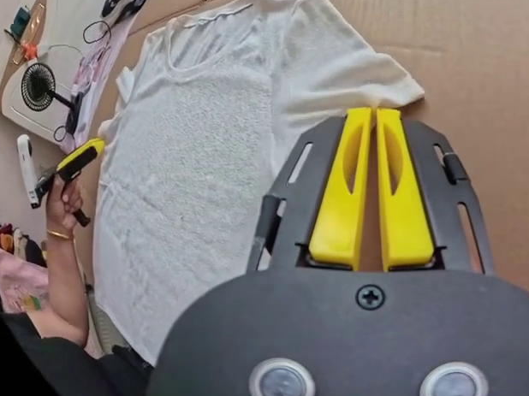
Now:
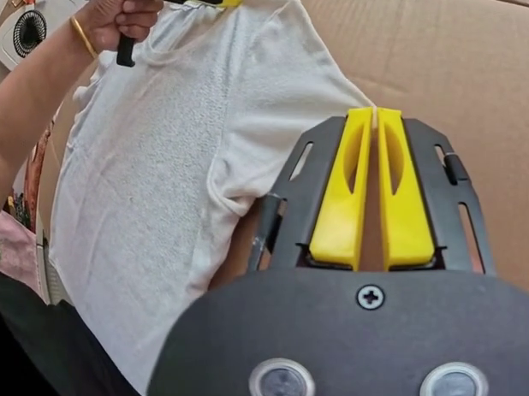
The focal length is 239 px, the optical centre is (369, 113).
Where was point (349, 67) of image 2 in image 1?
[385, 40]
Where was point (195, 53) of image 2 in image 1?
[223, 62]
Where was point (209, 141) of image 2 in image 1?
[260, 135]
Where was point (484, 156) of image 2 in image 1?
[526, 95]
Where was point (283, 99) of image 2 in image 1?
[329, 80]
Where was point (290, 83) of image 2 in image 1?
[332, 64]
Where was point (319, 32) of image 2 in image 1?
[346, 15]
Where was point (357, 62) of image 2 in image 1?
[391, 34]
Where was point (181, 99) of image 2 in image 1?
[221, 104]
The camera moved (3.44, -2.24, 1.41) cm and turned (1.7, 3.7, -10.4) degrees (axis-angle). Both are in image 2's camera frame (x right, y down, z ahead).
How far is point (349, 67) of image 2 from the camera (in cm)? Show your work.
Match in image 1: (385, 40)
Lens distortion: small
With the camera's turn undone = (385, 40) rotated by (-1.7, -3.7, 10.4) degrees = (382, 51)
Disparity in x = 382 - 349 = 33 px
Pixels from centre = 382 - 369 = 13 px
Depth = (focal length * move right - pixels from centre * move ahead) / disparity = (239 * 3.44 - 13 * 1.41) / 33 = (822.16 - 18.33) / 33 = 803.83 / 33 = 24.4 cm
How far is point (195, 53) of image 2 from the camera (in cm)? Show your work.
Match in image 1: (223, 62)
Lens distortion: too large to triangulate
Depth ~ 28.4 cm
